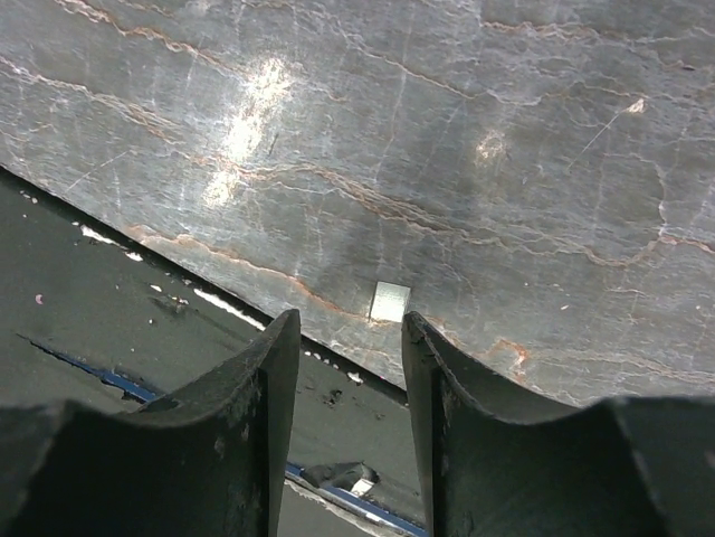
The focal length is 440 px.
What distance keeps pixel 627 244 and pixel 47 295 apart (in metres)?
0.215

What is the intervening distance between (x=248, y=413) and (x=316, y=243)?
0.087m

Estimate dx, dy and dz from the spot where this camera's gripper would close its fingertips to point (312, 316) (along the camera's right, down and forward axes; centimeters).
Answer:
(-1.4, 0.0, 1.7)

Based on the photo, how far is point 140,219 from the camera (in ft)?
0.515

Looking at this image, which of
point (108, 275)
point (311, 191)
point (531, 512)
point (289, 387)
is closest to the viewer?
point (531, 512)

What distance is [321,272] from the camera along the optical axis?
0.158 m

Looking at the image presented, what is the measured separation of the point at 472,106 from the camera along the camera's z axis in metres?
0.130

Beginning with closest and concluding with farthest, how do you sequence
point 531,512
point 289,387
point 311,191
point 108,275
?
1. point 531,512
2. point 289,387
3. point 311,191
4. point 108,275

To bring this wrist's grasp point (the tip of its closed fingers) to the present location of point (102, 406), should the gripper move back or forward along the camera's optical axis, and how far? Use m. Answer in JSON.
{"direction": "forward", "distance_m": 0.042}

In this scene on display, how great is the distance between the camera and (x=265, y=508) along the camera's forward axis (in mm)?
86

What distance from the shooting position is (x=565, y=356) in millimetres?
161

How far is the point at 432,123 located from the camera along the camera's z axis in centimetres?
13.3

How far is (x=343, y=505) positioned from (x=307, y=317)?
9.8 cm

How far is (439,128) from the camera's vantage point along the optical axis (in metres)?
0.133

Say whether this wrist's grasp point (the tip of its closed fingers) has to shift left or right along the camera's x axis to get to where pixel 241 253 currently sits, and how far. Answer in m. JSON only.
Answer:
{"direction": "left", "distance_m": 0.039}

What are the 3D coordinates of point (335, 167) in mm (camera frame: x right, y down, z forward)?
(-6, -33, 142)

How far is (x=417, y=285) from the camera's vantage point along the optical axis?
0.512 feet

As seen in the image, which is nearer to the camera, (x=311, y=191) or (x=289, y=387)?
(x=289, y=387)

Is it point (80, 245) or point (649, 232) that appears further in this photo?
point (80, 245)

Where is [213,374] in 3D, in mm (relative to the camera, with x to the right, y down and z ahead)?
(-30, 22, 93)

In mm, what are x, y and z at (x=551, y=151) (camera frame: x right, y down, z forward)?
(60, -36, 133)

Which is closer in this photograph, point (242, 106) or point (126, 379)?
point (242, 106)

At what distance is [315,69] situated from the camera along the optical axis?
5.12 inches

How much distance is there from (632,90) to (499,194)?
45 millimetres

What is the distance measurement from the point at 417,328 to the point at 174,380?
115 mm

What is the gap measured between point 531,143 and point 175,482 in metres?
0.127

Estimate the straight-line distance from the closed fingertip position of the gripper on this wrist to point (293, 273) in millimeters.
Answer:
28
